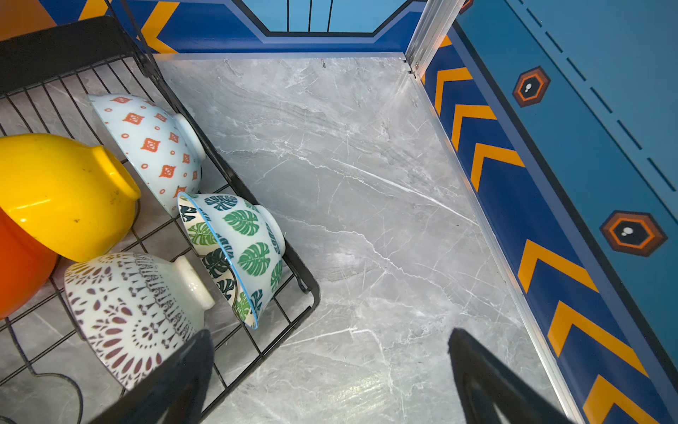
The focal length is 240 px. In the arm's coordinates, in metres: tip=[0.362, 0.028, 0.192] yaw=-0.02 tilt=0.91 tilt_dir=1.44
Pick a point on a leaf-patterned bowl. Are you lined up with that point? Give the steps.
Leaf-patterned bowl: at (249, 239)
Going straight down, the gripper lands at: (307, 332)
Offset right in the picture ≈ -0.052 m
Offset up in the picture ≈ 0.059 m
Picture right, in the arm's axes = (cos(yaw), sin(yaw)) = (cos(-0.02), sin(-0.02)) = (1.000, -0.020)
Picture up, in the arm's axes = (-sin(yaw), cos(yaw)) = (0.020, 1.000)
Move = offset right · picture right + offset up · picture up = -0.052 · (1.000, -0.020) + 0.059 · (0.020, 1.000) = (-0.051, 0.060) m
New position = tip + move = (0.362, 0.028) + (-0.051, 0.060) = (0.311, 0.088) m
Length of the move = √((-0.051)² + 0.060²) = 0.079 m
Lined up (within 0.02 m)? 0.079 ≥ 0.02, so no
